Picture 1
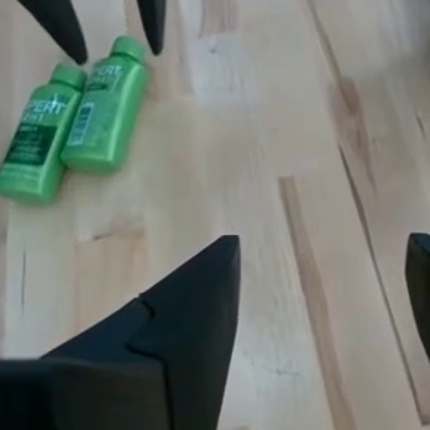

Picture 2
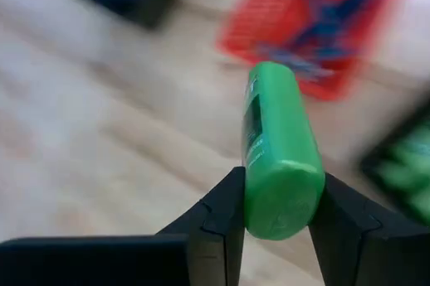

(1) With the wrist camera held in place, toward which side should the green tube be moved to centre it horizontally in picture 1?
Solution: Right
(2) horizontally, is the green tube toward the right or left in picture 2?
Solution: Right
